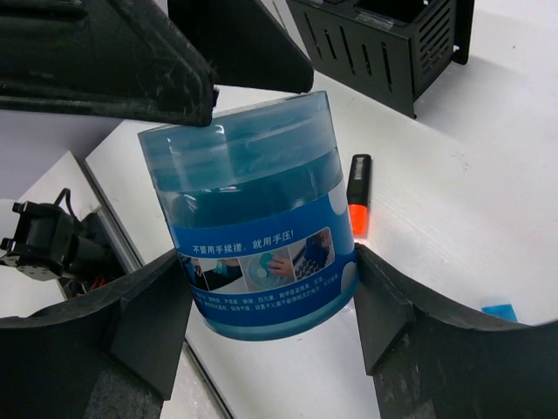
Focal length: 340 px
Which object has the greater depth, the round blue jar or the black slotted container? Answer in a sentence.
Of the round blue jar and the black slotted container, the one sitting further away is the black slotted container.
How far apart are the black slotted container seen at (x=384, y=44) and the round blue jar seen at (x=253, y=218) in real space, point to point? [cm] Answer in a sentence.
The black slotted container and the round blue jar are 33.4 cm apart.
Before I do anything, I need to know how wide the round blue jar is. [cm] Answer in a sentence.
The round blue jar measures 6.1 cm across.
